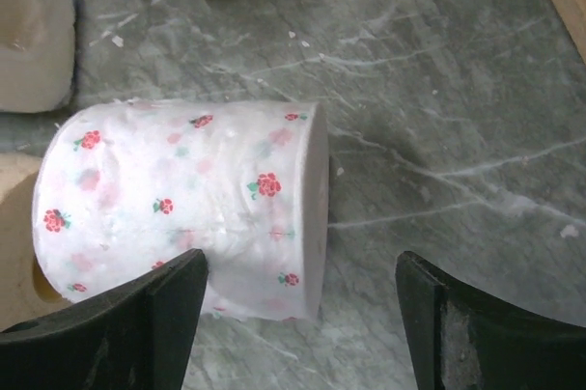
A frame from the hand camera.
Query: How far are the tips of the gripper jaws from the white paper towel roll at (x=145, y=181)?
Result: About 7.1 centimetres.
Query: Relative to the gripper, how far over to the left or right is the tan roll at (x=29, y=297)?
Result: Left: 14.4 centimetres.
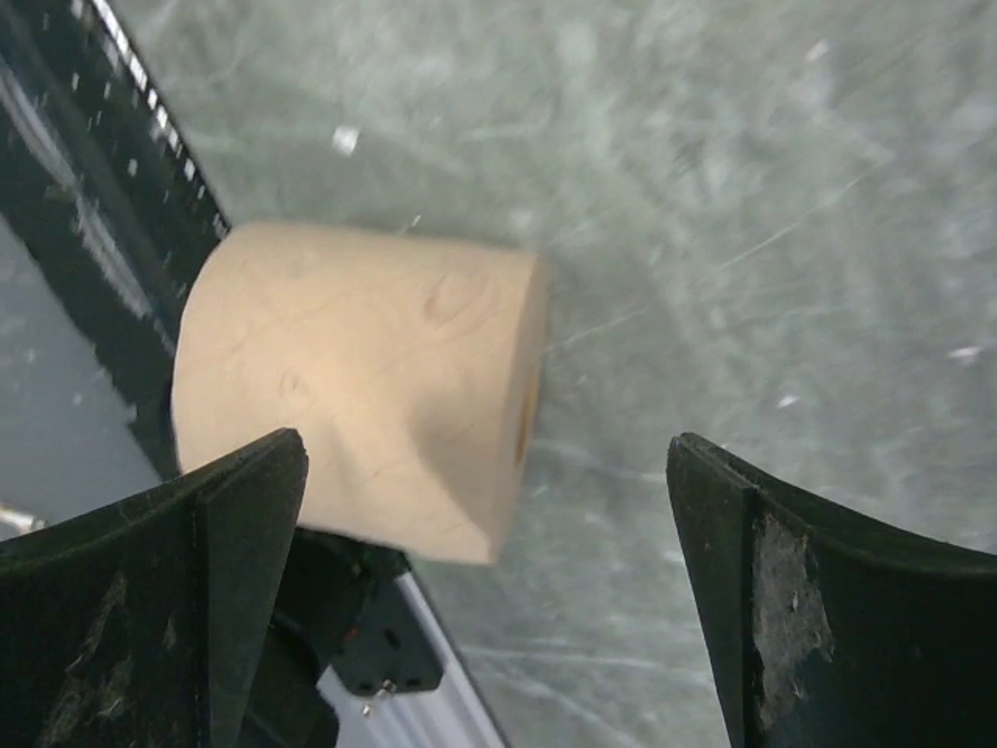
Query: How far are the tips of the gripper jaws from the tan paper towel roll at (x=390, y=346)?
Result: About 5.2 centimetres.
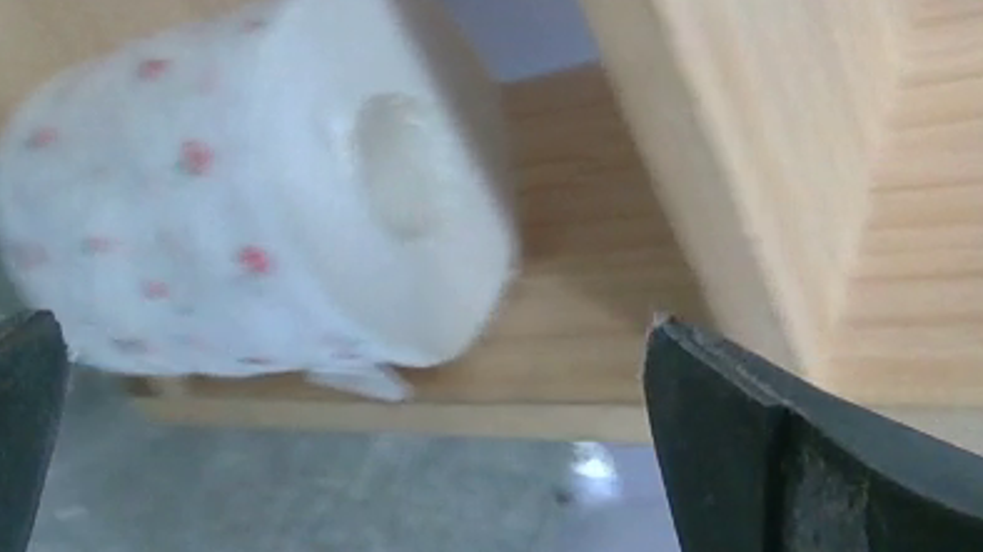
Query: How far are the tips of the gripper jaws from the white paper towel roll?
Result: About 9.7 centimetres.
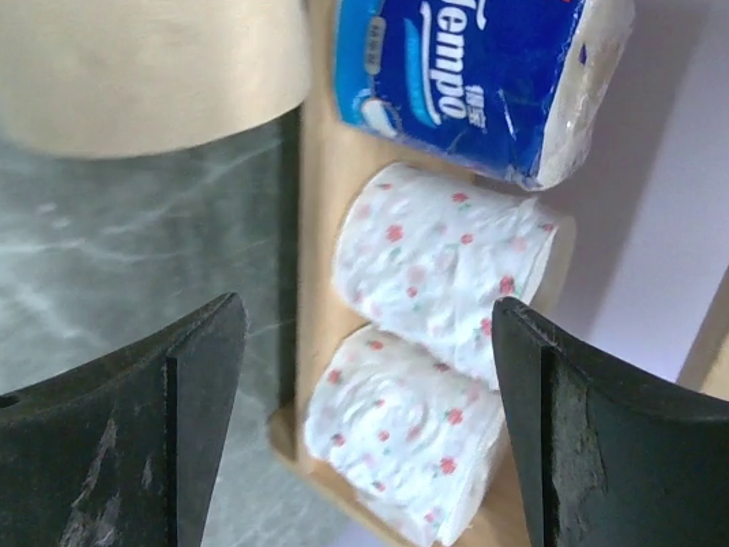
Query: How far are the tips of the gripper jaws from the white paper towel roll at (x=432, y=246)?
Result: About 14.7 centimetres.
